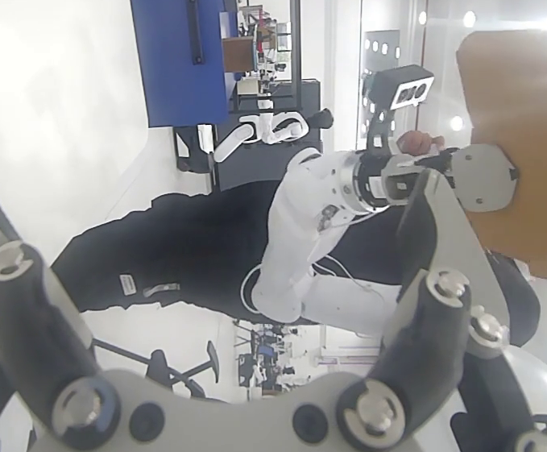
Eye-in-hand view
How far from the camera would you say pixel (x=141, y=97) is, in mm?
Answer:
Roughly 677 millimeters from the viewpoint.
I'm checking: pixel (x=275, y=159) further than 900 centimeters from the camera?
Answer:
No
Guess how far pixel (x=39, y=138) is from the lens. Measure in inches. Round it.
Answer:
14 inches.
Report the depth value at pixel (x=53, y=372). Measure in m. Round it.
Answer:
0.06 meters, roughly.
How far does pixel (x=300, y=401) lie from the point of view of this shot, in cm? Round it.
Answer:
Close to 7 centimeters.
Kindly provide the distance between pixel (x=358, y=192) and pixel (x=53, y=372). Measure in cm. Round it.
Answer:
42 centimeters
